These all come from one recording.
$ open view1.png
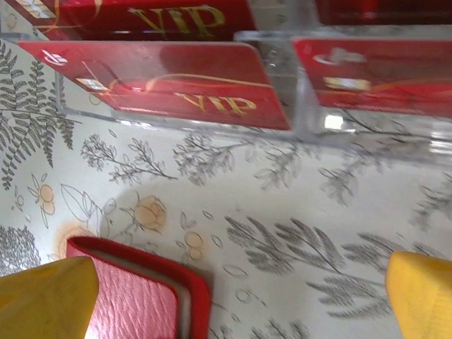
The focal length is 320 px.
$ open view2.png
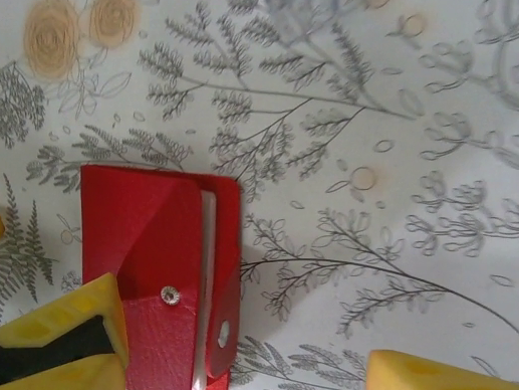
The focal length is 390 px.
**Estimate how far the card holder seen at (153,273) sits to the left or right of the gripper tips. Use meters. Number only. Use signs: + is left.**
+0.039

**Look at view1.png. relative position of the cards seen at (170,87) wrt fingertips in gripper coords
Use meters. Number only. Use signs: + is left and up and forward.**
[+0.024, +0.044, +0.038]

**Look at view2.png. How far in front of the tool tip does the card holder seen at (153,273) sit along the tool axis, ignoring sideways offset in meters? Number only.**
0.080

